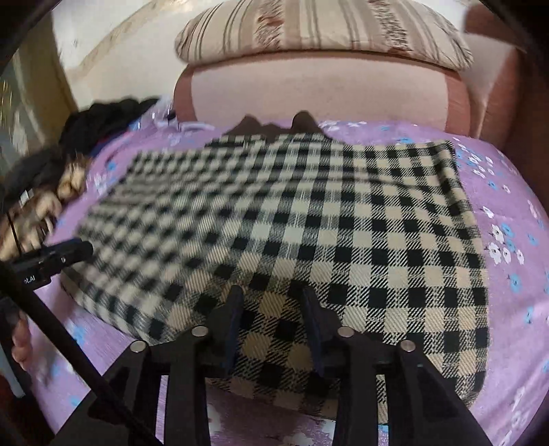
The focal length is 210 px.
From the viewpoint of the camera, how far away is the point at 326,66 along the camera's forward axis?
1.074ft

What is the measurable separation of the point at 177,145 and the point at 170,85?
1.633 ft

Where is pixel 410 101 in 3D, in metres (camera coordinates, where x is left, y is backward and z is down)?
(-0.307, -0.318, -0.296)

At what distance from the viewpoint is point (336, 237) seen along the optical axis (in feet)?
0.508

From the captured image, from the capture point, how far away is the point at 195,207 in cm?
20.6

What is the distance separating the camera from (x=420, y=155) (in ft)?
0.604

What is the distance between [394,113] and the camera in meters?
0.348

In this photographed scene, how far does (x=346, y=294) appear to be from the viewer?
0.127 meters

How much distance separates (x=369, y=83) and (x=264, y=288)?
0.457m

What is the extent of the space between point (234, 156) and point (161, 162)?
12.3 centimetres

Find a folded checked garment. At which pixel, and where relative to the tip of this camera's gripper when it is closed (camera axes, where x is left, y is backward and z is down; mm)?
(308, 219), offset (-30, -42, -50)

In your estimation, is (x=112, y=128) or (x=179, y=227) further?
(x=112, y=128)

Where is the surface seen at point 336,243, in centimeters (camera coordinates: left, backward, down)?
(-4.8, -15.2, 0.5)

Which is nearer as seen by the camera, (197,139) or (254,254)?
(254,254)

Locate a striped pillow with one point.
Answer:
[322, 31]

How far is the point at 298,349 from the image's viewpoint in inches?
4.36

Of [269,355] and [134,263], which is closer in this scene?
[269,355]

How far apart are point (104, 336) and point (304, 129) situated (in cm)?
36.5

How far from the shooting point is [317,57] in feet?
1.044
